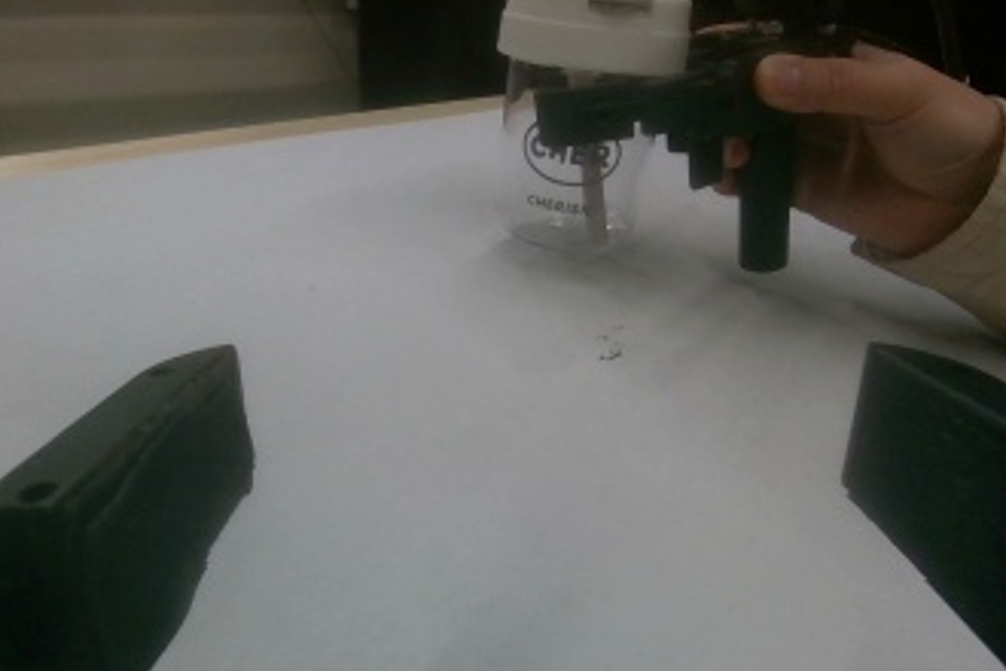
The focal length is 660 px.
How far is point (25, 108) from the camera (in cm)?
131.5
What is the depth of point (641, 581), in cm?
17.4
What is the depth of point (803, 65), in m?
0.245
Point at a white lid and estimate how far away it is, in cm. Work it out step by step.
Location: (595, 22)
Endpoints: (504, 14), (686, 32)
Apparent span = √((686 - 504)² + (32 - 14)²) = 183 px
Real span ≈ 7.7 cm
Distance from the camera = focal length × real span / apparent span = 660 × 7.7 / 183 = 27.8 cm
